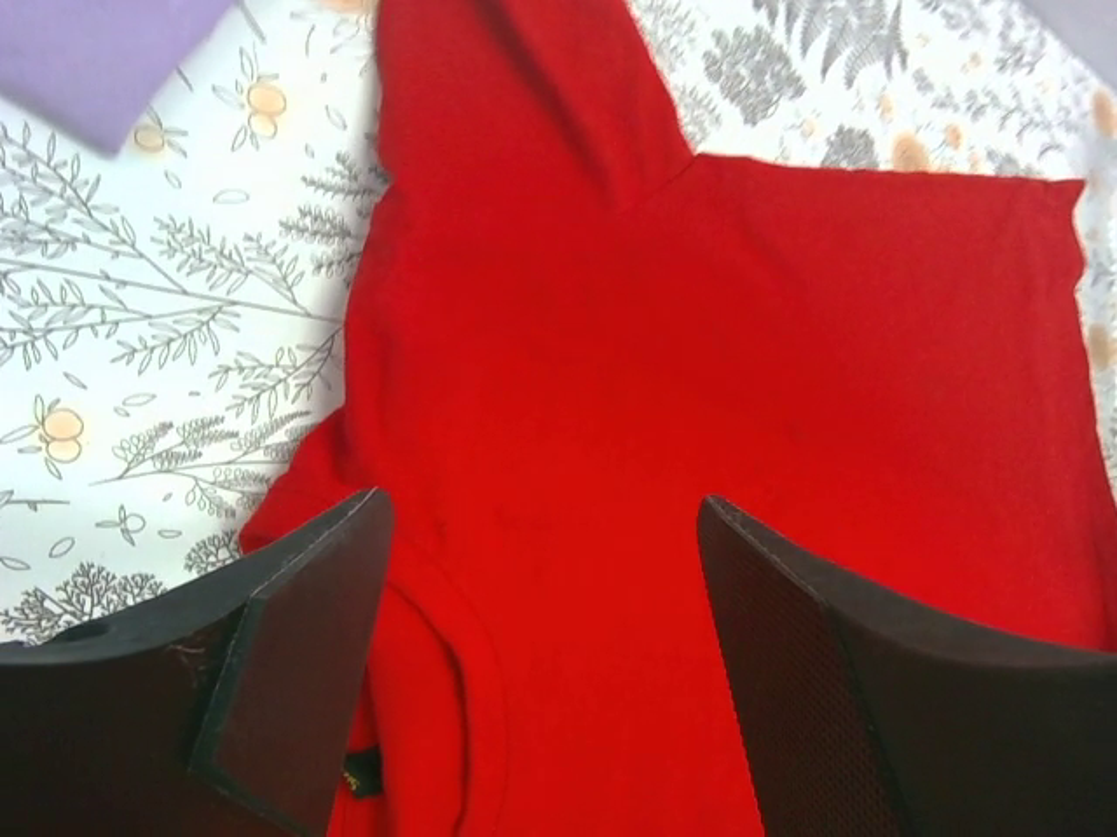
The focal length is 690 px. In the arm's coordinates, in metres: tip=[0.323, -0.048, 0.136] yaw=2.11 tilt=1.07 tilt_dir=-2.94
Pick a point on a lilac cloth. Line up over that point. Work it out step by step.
Lilac cloth: pixel (88, 65)
Where the gripper would land: (375, 499)
Gap right in the picture ≈ -0.096 m
Gap up in the picture ≈ 0.132 m
Picture right, in the arm's axes = (cos(yaw), sin(yaw)) = (cos(2.11), sin(2.11)) = (-0.513, 0.858)
Picture up, in the arm's axes = (-sin(yaw), cos(yaw)) = (-0.858, -0.513)
Move = gap right · picture right + gap up · picture up = -0.096 · (-0.513, 0.858) + 0.132 · (-0.858, -0.513) = (-0.064, -0.150) m
Goal = tip + move = (0.323, -0.048) + (-0.064, -0.150) = (0.259, -0.198) m
Distance to move = √((-0.064)² + (-0.150)²) = 0.163 m
Lined up before the move (within 0.02 m)? 0.163 ≥ 0.02, so no
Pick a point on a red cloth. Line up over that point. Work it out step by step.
Red cloth: pixel (611, 326)
Where the gripper would land: (375, 499)
Gap right in the picture ≈ 0.105 m
Gap up in the picture ≈ 0.076 m
Picture right, in the arm's axes = (cos(yaw), sin(yaw)) = (cos(2.11), sin(2.11)) = (-0.513, 0.858)
Picture up, in the arm's axes = (-sin(yaw), cos(yaw)) = (-0.858, -0.513)
Move = gap right · picture right + gap up · picture up = 0.105 · (-0.513, 0.858) + 0.076 · (-0.858, -0.513) = (-0.119, 0.051) m
Goal = tip + move = (0.323, -0.048) + (-0.119, 0.051) = (0.204, 0.003) m
Distance to move = √((-0.119)² + 0.051²) = 0.129 m
Lined up before the move (within 0.02 m)? 0.129 ≥ 0.02, so no
